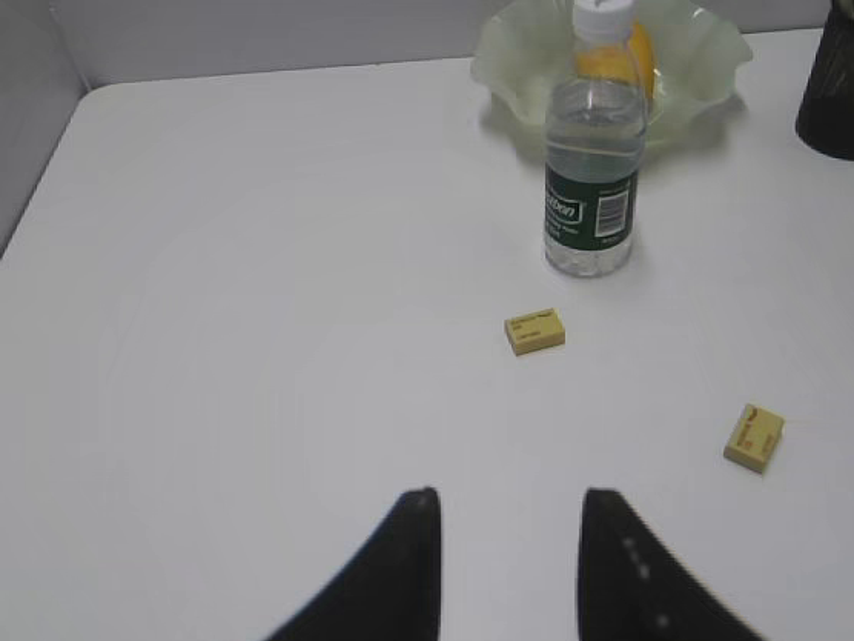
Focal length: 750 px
If you had to move the bottle by hand to line it up with the gripper, which sideways direction in the image would you move it?
left
Does the bottle need to move down or up in the image so that it reaches the eraser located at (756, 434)?
down
The bottle doesn't move. Which way, right or left, does the eraser need to travel in the image to reach it?
left
